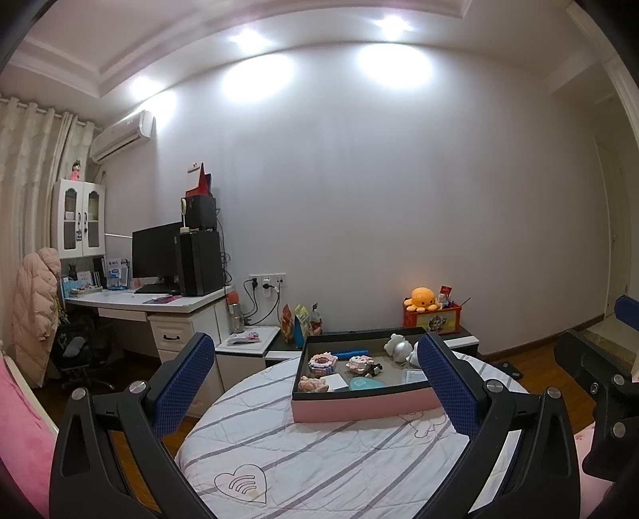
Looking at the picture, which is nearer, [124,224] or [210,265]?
[210,265]

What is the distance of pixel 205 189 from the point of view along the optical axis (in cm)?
136.4

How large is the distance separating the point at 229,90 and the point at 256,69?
27.3 cm

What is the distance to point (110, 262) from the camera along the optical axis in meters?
1.724

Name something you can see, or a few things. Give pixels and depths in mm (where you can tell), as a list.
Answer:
- pink box (360, 409): 318 mm
- striped quilt (320, 459): 240 mm
- white card (334, 381)
- blue pen-like stick (352, 352)
- teal disc (366, 383): 367 mm

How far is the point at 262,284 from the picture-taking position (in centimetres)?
156.2

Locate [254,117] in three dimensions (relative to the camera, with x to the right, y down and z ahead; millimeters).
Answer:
(-417, -1023, 1487)

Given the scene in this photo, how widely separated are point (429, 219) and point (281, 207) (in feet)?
3.083

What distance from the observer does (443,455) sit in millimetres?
206

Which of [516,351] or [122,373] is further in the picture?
[122,373]

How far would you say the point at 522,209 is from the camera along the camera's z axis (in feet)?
4.289

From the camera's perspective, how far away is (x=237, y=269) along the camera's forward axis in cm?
158.5

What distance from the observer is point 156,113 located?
158.7 cm

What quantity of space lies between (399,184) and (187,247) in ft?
4.310

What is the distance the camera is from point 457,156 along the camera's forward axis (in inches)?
53.17

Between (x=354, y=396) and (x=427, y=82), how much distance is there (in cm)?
199.9

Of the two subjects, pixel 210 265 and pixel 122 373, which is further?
pixel 122 373

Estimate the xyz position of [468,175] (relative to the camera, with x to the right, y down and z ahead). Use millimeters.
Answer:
(1046, -596, 1353)
